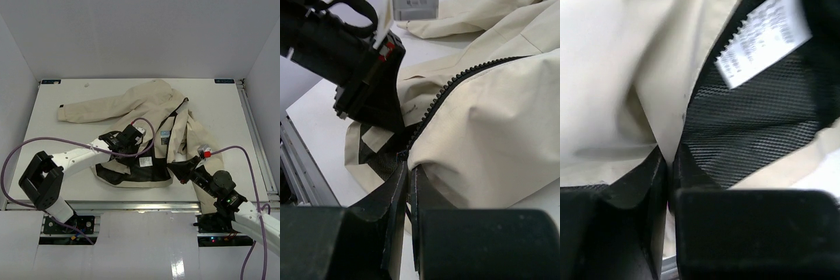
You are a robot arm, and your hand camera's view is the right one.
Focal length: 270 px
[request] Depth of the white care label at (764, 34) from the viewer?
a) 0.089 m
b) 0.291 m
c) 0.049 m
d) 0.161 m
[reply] d) 0.161 m
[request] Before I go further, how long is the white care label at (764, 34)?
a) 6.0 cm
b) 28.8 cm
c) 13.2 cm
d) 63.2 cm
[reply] a) 6.0 cm
